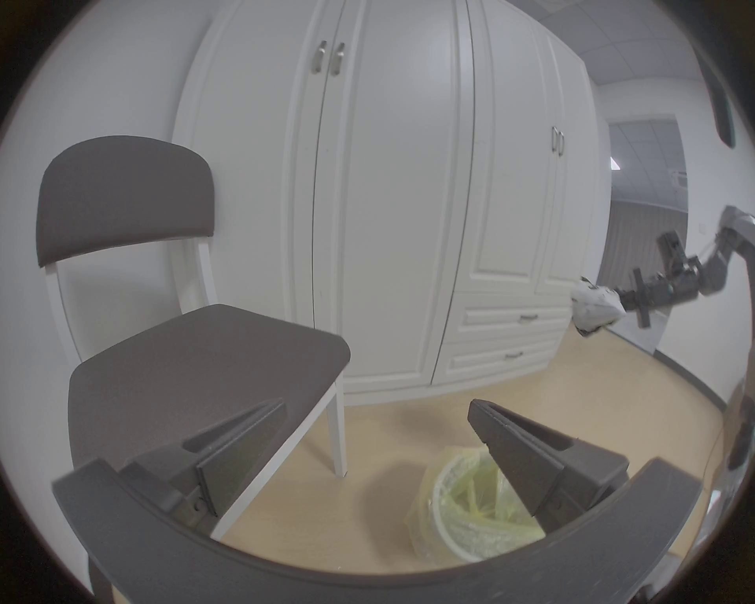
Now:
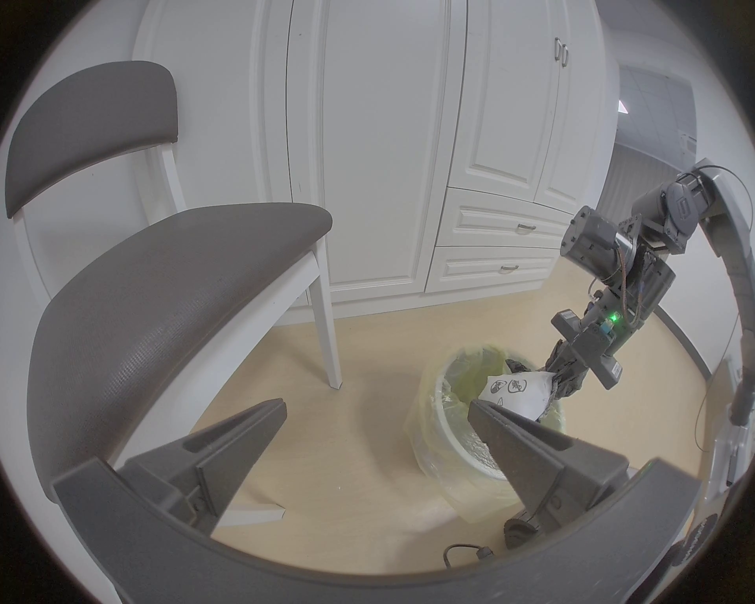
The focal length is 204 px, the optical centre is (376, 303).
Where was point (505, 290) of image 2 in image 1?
[511, 374]
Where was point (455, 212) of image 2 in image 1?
[460, 313]
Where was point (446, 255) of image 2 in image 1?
[452, 350]
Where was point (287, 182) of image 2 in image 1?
[310, 287]
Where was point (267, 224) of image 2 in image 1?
[298, 362]
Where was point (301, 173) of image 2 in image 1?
[323, 281]
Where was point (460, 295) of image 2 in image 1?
[466, 383]
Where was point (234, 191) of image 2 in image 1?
[262, 290]
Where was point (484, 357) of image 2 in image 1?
[481, 461]
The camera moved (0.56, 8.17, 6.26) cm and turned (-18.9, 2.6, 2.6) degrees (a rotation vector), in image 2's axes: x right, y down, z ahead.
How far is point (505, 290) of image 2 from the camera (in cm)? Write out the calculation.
Match in image 1: (511, 374)
Lens distortion: too large to triangulate
Depth by eye ≈ 87.1 cm
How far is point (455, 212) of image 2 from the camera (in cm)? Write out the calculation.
Match in image 1: (460, 313)
Lens distortion: too large to triangulate
Depth by eye ≈ 54.8 cm
